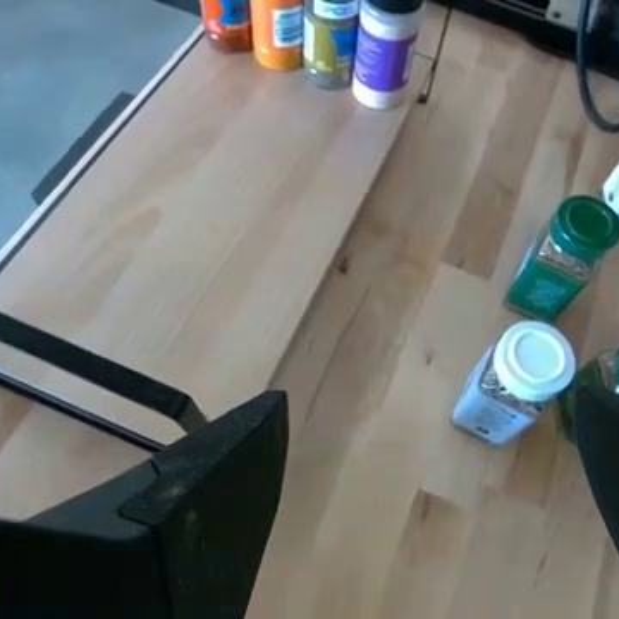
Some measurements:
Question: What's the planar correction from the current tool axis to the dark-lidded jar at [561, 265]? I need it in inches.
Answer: 4.6 in to the right; 1.7 in down

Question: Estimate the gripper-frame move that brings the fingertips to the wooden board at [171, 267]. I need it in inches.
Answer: 6.0 in to the left; 1.8 in down; 10.8 in forward

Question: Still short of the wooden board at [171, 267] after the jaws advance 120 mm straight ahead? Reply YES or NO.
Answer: YES

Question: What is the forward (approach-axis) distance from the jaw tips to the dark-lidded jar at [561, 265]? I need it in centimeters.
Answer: Roughly 27.2 cm

